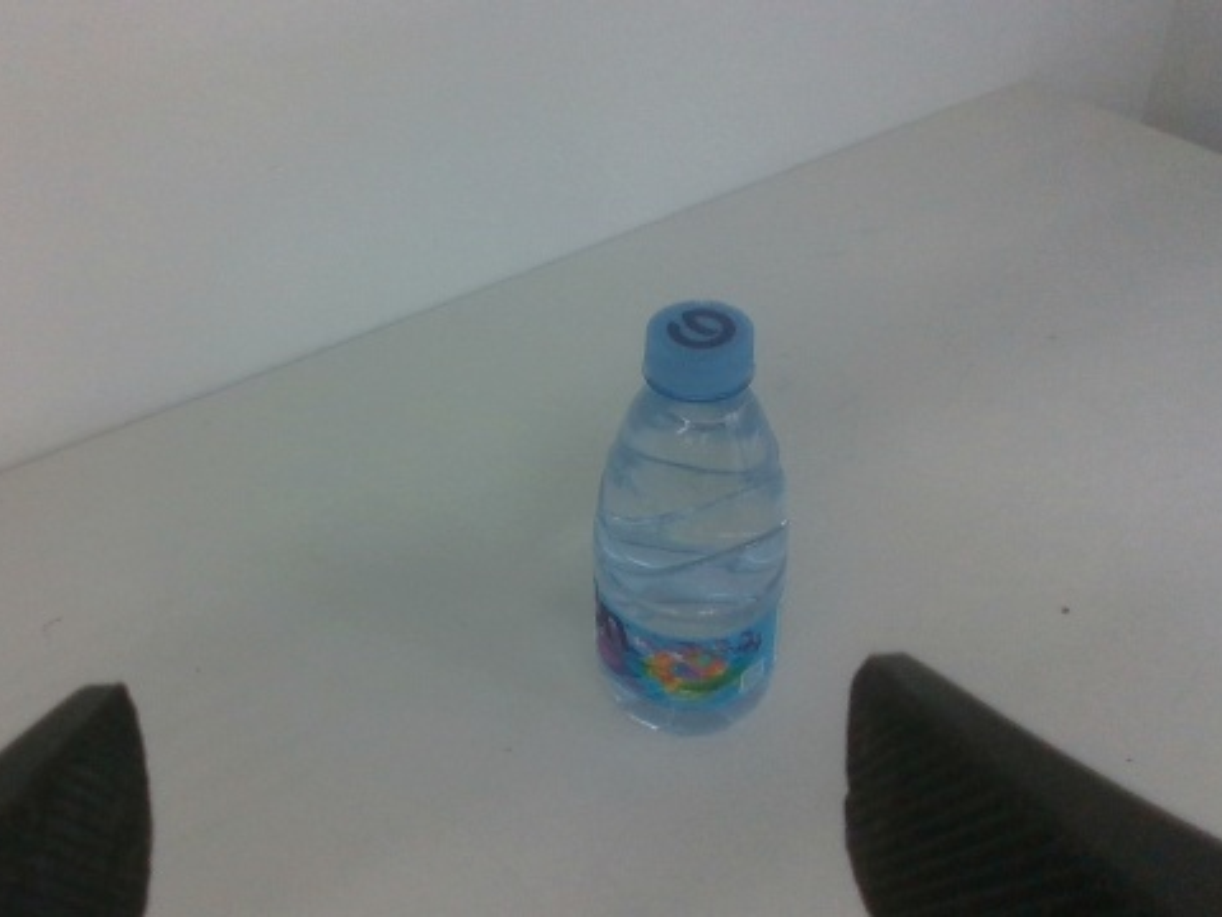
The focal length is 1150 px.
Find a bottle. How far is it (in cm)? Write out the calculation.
Location: (688, 523)
Endpoints: (596, 517), (785, 517)
Size in the image = 785 - 596 = 189 px
Actual size ≈ 5.9 cm
Distance = focal length * actual size / size in the image = 1150 * 5.9 / 189 = 35.9 cm
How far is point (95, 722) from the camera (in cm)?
10.4
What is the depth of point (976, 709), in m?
0.103
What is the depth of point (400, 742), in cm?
42.7
